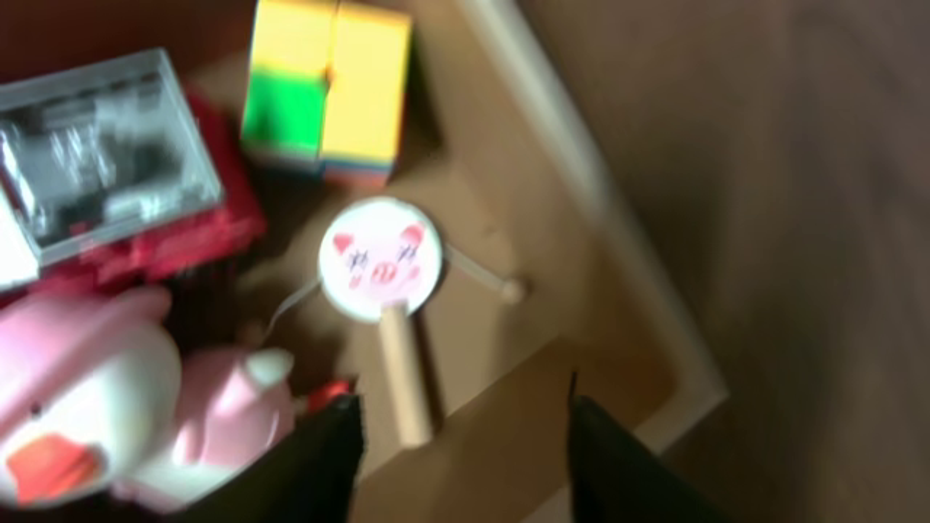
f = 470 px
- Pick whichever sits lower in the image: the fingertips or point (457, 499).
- point (457, 499)
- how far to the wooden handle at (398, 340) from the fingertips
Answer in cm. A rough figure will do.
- approx 11 centimetres
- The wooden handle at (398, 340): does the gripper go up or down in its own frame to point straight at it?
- down
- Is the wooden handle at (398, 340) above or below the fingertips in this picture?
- above
